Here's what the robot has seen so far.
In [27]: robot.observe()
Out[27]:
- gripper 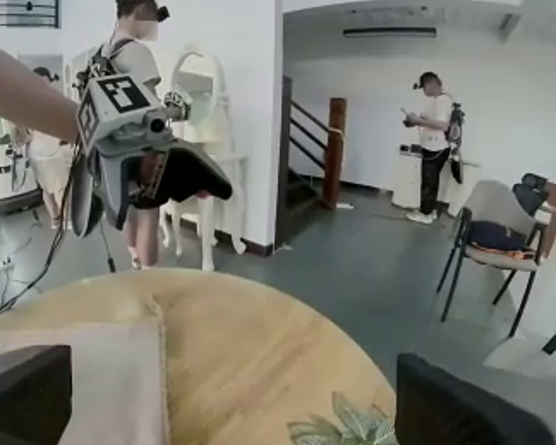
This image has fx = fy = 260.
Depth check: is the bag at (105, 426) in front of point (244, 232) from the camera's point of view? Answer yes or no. Yes.
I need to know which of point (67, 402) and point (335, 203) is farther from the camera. point (335, 203)
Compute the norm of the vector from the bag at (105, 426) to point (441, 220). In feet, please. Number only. 12.3
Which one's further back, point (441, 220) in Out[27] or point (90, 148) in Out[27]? point (441, 220) in Out[27]
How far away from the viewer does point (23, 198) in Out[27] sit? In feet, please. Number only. 7.6
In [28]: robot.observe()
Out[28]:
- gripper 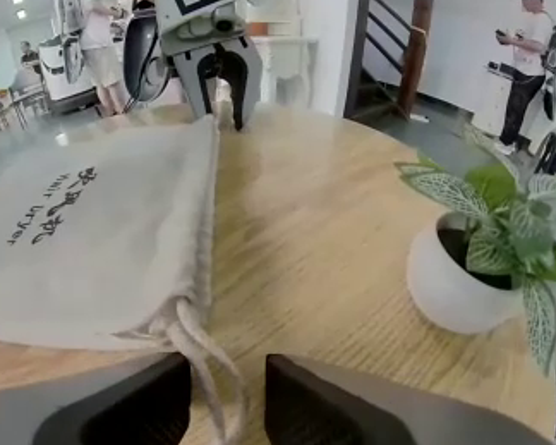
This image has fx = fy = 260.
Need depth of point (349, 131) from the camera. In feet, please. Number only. 1.1
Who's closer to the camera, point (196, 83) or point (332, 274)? point (332, 274)
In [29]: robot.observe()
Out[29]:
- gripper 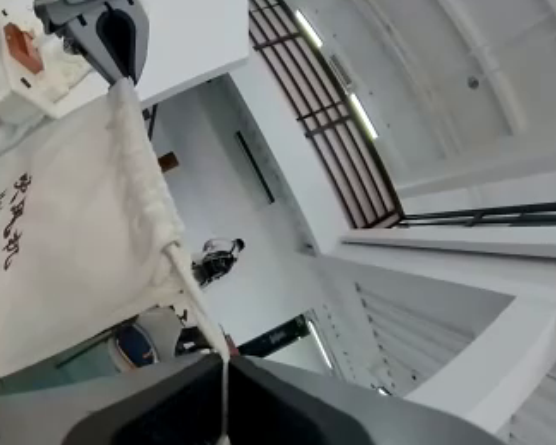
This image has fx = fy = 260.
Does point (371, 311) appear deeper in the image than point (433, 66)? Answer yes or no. No.
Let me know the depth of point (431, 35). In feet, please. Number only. 12.2
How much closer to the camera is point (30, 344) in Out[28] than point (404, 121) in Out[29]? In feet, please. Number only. 17.2
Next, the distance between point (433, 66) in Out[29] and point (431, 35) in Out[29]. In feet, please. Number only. 1.8
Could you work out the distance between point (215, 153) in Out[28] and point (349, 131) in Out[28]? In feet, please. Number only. 0.6
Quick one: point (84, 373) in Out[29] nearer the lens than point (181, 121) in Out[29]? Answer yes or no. Yes.
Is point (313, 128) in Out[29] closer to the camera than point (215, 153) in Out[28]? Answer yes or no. No.
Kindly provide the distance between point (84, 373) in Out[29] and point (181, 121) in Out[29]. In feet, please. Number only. 12.4
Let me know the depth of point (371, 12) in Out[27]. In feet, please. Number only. 9.6
